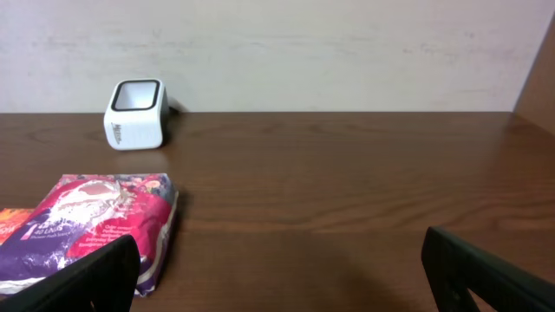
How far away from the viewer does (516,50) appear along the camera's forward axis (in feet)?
1.838

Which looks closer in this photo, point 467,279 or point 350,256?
point 467,279

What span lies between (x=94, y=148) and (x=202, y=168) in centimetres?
20.7

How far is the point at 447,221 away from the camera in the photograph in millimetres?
334

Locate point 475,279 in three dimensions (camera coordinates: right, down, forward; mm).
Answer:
(50, 31, 69)

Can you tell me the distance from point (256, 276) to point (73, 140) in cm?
43.6

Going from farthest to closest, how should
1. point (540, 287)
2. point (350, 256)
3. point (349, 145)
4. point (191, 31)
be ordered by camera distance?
point (191, 31) > point (349, 145) > point (350, 256) > point (540, 287)

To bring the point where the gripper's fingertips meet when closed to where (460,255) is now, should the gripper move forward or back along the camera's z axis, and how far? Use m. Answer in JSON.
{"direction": "back", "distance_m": 0.021}

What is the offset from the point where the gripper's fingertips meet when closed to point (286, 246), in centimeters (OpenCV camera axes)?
(1.3, 6.4, 20.7)

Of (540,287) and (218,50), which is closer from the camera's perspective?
(540,287)

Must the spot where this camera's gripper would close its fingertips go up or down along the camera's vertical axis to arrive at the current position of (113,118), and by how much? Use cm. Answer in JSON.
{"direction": "up", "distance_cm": 9.3}

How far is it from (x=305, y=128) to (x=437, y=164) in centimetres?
23.2

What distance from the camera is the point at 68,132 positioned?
529mm

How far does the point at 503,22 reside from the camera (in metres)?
0.534

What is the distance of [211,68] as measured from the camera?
1.851ft

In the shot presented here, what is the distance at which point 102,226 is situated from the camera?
24.4 cm

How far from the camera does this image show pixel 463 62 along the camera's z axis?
570 millimetres

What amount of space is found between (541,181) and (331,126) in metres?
0.328

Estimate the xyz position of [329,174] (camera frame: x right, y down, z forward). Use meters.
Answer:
(0.081, 0.029, 0.416)

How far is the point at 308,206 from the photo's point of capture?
35.6 centimetres

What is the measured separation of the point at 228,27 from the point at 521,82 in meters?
0.622

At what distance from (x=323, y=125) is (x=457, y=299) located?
0.492 metres

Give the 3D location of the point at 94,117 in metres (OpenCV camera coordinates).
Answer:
(-0.379, -0.079, 0.588)

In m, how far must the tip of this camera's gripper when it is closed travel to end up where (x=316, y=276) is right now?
0.199

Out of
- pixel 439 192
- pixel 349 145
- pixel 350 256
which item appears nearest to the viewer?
pixel 350 256

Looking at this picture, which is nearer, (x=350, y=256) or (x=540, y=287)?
(x=540, y=287)

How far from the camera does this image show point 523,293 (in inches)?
2.22
